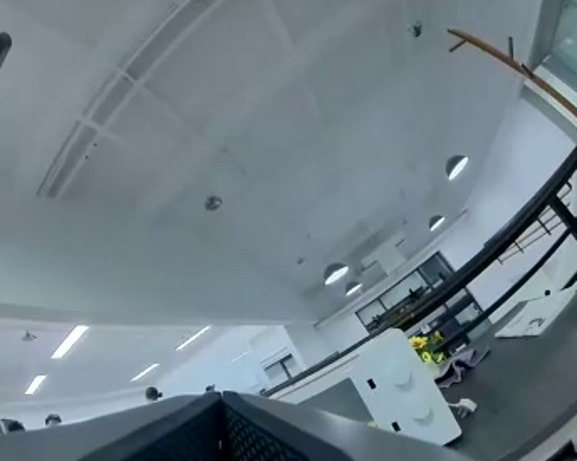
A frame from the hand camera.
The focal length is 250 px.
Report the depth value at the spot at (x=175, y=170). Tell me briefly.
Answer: Somewhere near 2.78 metres.
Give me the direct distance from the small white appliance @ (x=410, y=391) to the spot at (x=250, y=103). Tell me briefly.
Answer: approx 3.05 metres
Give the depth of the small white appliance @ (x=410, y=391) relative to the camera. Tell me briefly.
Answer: It's 0.42 metres away.
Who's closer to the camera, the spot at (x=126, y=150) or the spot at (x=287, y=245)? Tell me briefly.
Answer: The spot at (x=126, y=150) is nearer.
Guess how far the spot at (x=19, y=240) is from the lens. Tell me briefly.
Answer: It's about 1.32 metres away.
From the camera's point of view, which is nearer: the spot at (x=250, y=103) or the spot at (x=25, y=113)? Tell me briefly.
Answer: Going with the spot at (x=25, y=113).
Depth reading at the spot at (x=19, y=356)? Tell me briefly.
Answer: About 2.42 metres.
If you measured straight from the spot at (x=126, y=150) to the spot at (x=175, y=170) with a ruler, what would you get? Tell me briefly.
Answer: About 0.63 metres, straight-line.
